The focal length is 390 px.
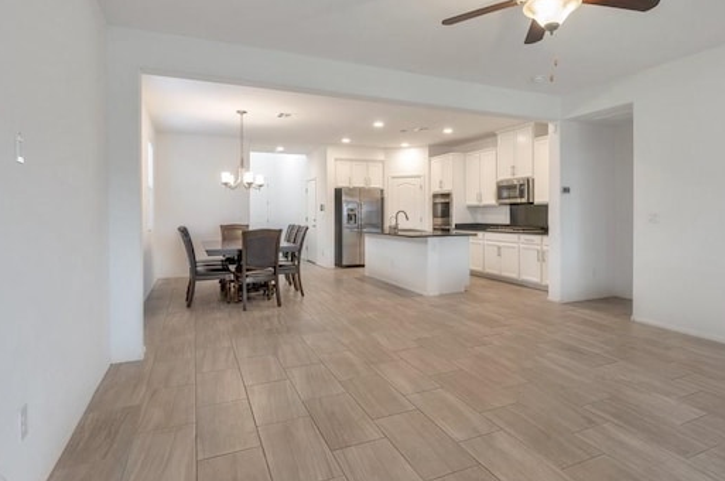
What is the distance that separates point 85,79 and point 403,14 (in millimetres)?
2206

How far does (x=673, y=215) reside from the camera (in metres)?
3.81

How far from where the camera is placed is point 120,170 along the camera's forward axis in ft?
10.7

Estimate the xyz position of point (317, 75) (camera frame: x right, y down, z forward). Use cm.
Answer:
(-43, -161, 374)

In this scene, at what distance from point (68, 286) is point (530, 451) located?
8.48 feet

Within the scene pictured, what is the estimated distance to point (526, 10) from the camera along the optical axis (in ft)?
6.90

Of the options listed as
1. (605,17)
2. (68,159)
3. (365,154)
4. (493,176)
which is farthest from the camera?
(365,154)

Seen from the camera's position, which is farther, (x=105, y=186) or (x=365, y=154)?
(x=365, y=154)

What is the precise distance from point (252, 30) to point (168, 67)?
30.4 inches

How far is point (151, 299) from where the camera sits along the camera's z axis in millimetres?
5704

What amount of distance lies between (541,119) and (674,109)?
1.48 meters

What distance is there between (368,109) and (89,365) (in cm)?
417

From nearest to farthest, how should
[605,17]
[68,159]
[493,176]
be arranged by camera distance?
[68,159]
[605,17]
[493,176]

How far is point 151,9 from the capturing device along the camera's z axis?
2.90 meters

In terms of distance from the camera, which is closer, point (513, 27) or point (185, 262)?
point (513, 27)

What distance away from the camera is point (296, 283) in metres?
5.92

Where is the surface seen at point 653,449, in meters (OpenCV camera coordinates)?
(1.49, 1.06, 1.96)

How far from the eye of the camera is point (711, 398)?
2461mm

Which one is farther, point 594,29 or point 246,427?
point 594,29

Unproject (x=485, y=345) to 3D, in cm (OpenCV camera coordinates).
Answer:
(113, 94, 353)

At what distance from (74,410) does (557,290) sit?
16.7ft

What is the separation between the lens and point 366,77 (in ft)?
12.9

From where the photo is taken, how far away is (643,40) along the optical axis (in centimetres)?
318
